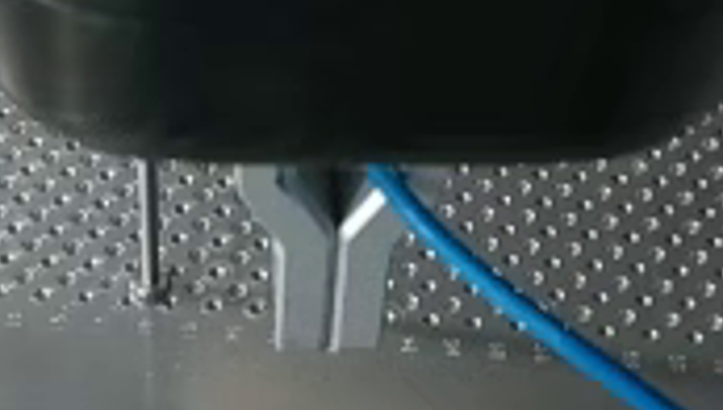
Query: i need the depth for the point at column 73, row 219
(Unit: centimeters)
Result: Around 60.8 centimeters.
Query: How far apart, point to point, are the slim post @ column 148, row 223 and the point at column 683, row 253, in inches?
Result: About 10.3 inches.
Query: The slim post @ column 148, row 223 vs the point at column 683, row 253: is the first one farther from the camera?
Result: no
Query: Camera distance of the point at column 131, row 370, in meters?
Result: 0.551 meters, roughly.
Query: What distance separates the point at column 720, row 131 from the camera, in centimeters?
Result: That's 70.1 centimeters.
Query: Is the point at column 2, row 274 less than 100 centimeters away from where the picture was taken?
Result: yes
